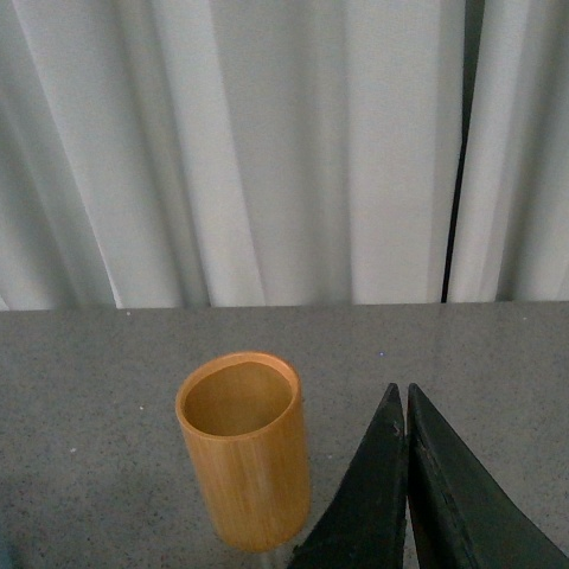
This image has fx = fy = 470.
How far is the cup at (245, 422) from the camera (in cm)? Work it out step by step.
True size ≈ 14.5 cm
Endpoints: (224, 355), (284, 542)
Size in the image = sqrt((284 - 224)^2 + (542 - 355)^2) = 196 px
Depth = focal length * true size / size in the image = 470 * 14.5 / 196 = 34.8 cm
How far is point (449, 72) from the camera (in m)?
0.469
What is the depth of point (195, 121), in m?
0.496
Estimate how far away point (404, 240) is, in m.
0.577
